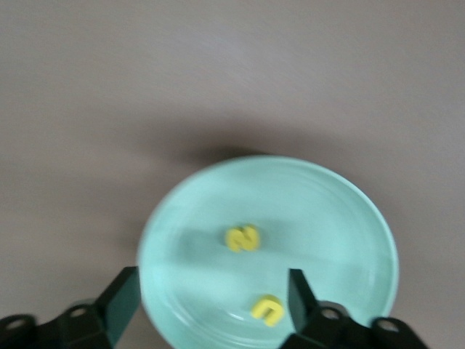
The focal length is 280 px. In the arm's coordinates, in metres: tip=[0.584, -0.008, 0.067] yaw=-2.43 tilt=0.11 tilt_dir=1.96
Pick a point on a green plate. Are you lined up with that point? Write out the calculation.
Green plate: at (320, 227)
Spot straight below the gripper: (223, 232)
Error right in the image ≈ 0.078 m
Error up in the image ≈ 0.004 m
Image right, in the arm's axes = (cos(yaw), sin(yaw)) = (cos(-2.43), sin(-2.43)) = (-0.757, -0.653)
Image up, in the arm's axes = (-sin(yaw), cos(yaw)) = (0.653, -0.757)
Move = error right × image right + error up × image up = 0.078 × (-0.757, -0.653) + 0.004 × (0.653, -0.757) = (-0.056, -0.054) m
New position = tip + move = (0.584, -0.008) + (-0.056, -0.054) = (0.528, -0.062) m
Length of the move = √((-0.056)² + (-0.054)²) = 0.078 m
Lined up (within 0.02 m)? 0.078 ≥ 0.02, so no
